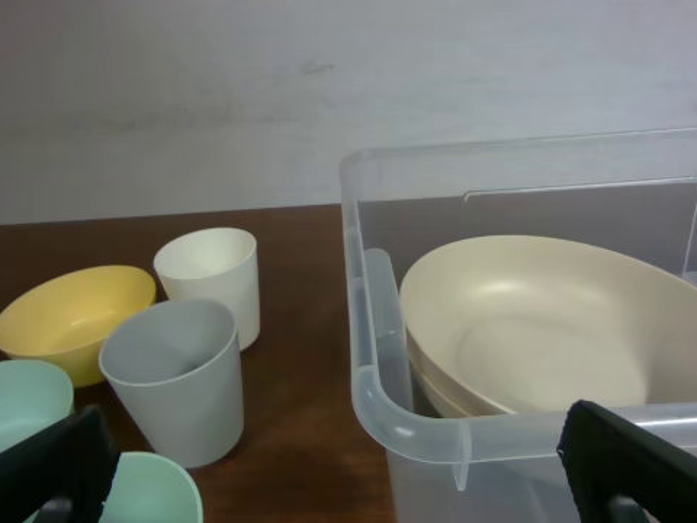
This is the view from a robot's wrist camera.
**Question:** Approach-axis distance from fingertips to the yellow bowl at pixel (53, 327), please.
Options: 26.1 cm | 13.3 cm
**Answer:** 26.1 cm

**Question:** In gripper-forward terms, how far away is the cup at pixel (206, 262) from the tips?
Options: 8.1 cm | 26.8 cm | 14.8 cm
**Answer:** 26.8 cm

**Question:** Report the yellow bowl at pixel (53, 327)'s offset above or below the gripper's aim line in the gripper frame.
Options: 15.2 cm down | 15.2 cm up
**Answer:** 15.2 cm down

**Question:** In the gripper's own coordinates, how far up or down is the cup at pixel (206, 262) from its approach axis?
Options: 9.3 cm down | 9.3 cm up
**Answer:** 9.3 cm down

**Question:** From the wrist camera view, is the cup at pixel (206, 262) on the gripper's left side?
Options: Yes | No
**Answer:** Yes

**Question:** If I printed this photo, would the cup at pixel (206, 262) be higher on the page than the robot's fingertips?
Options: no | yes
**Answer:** yes

